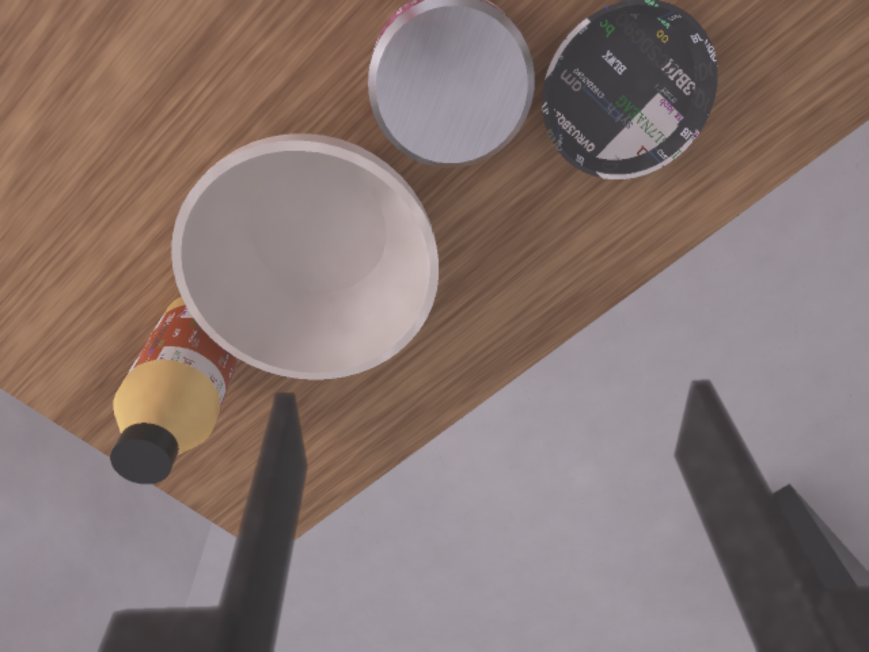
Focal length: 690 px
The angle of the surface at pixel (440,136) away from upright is 90°.
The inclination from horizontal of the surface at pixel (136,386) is 61°.
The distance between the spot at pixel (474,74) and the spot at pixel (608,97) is 86 mm.
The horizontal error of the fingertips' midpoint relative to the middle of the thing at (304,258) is 113 mm.
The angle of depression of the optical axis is 59°.
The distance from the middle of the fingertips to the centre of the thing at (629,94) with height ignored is 104 mm.
